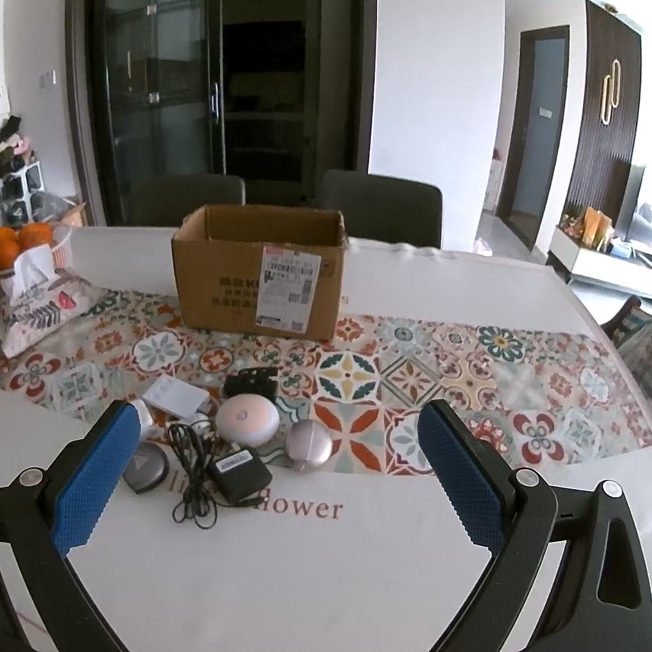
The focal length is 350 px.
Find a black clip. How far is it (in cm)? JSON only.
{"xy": [252, 382], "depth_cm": 41.9}
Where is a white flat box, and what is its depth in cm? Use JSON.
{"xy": [177, 396], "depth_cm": 41.0}
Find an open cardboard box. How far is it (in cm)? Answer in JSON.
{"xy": [259, 271], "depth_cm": 46.2}
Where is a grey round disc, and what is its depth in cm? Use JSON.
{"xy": [147, 467], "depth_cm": 31.7}
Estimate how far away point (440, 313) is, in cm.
58.0
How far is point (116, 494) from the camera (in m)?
0.311
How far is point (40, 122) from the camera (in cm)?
150.8
